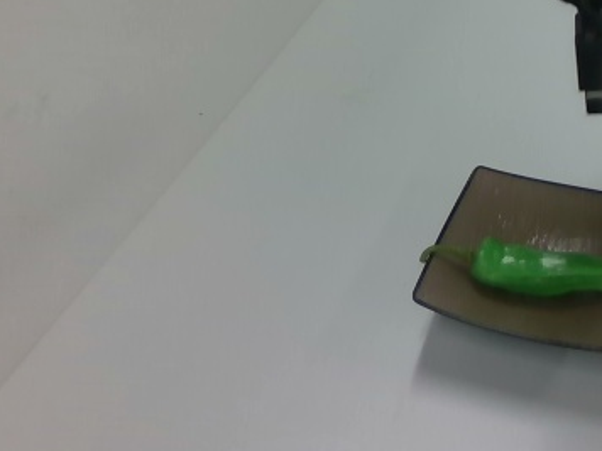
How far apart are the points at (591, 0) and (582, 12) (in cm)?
1.5
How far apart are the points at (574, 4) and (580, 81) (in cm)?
7.1
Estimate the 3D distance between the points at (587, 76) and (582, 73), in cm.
2.2
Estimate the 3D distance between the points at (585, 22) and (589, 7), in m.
0.018
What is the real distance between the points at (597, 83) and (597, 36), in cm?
4.8
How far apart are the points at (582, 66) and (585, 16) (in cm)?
4.7
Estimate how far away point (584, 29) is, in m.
0.947
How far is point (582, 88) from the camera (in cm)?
94.9
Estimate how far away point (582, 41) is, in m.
0.924
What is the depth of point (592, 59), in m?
0.932
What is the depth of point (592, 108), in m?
0.984
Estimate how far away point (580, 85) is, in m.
0.948
